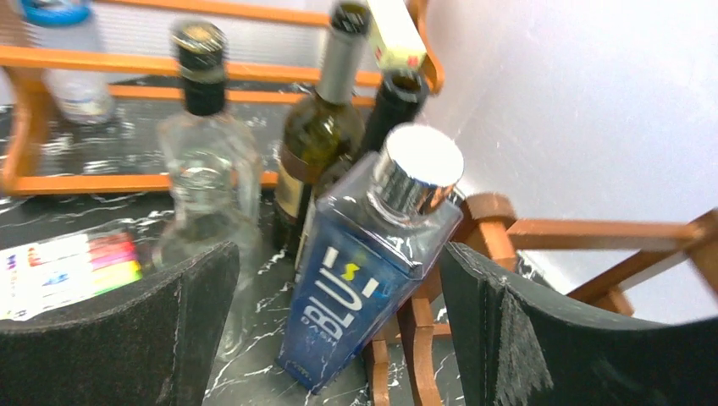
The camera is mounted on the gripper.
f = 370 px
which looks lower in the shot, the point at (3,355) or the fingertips the point at (3,355)
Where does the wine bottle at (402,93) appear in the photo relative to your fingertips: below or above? above
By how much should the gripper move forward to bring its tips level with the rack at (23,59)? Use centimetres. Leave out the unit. 22.9
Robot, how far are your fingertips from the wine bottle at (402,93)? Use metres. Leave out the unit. 0.104
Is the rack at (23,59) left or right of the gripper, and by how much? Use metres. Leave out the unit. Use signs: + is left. 0.288
